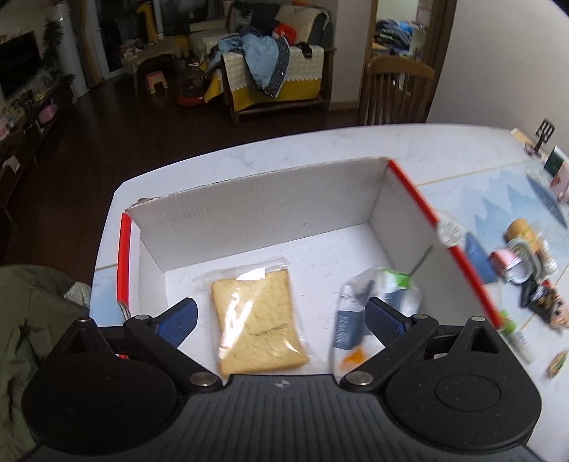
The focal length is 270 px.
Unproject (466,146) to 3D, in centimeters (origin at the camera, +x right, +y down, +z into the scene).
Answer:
(45.0, -22.1, 50.6)

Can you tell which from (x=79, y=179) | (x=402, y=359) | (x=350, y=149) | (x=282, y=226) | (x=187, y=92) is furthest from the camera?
(x=187, y=92)

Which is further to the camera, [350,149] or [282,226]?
[350,149]

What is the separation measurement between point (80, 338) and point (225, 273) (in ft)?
0.647

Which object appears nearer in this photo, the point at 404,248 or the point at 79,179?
the point at 404,248

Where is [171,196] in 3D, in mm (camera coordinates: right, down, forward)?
(-100, -37, 227)

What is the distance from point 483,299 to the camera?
0.555 ft

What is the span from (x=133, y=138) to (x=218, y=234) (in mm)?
2087

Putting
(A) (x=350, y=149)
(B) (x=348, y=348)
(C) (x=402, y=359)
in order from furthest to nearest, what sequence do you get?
(A) (x=350, y=149) > (B) (x=348, y=348) > (C) (x=402, y=359)

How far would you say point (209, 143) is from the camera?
67.22 inches

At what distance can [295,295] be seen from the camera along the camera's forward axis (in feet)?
0.940

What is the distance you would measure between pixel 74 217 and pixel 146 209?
1.633 metres

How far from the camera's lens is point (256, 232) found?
29.8 centimetres

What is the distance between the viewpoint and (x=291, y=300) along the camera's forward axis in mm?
260

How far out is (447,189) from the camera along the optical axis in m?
0.402

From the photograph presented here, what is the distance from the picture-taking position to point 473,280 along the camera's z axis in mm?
180

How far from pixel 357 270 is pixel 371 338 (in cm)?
11.1

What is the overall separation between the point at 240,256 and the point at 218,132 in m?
1.731

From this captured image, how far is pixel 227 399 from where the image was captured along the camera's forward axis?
5.1 centimetres

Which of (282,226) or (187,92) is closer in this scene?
(282,226)

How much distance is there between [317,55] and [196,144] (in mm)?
1052

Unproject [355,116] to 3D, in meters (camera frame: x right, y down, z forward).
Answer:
(0.603, -0.988, 1.958)

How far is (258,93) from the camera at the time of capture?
5.384 ft
